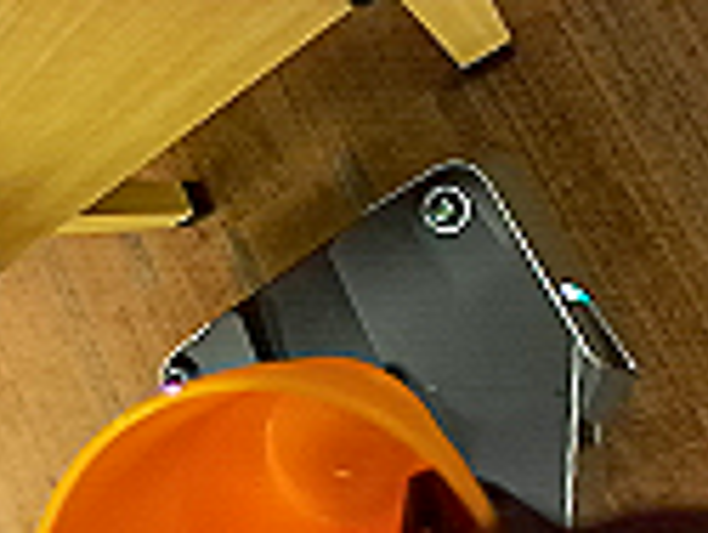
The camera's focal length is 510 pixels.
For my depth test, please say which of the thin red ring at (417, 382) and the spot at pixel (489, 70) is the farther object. Not in frame
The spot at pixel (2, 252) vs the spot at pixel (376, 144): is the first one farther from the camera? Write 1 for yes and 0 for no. 0
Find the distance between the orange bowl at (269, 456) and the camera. 16.9 centimetres
